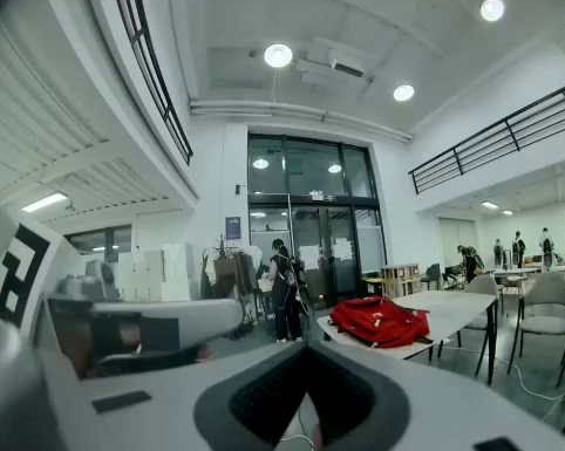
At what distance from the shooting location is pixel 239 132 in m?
3.980

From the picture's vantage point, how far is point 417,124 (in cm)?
409.2

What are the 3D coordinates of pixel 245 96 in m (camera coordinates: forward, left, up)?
(3.638, 0.864, 2.873)

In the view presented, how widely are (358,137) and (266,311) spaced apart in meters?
4.883

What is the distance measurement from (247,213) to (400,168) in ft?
14.667

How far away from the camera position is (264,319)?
2923 mm

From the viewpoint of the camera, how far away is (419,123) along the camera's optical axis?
13.255 feet

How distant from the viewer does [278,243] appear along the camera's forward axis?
2.467 m

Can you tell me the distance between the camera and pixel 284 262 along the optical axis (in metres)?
2.204

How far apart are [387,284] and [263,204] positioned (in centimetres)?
304.9

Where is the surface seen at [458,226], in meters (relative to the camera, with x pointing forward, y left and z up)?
(3.863, -5.224, 0.183)

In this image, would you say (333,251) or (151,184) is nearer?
(151,184)

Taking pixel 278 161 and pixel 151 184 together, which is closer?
pixel 151 184

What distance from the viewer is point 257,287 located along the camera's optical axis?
9.590 ft

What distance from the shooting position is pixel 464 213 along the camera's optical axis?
3.612 m

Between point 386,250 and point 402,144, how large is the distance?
360.3 cm

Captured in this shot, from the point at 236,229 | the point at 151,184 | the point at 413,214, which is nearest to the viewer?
the point at 151,184

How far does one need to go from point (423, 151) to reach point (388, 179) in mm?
1455

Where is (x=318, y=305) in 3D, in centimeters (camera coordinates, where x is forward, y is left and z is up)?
(355.8, -76.4, -173.5)

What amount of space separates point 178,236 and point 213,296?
1420 millimetres

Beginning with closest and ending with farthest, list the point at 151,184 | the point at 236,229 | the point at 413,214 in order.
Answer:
the point at 151,184 < the point at 236,229 < the point at 413,214

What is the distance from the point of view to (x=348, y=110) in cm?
413.5
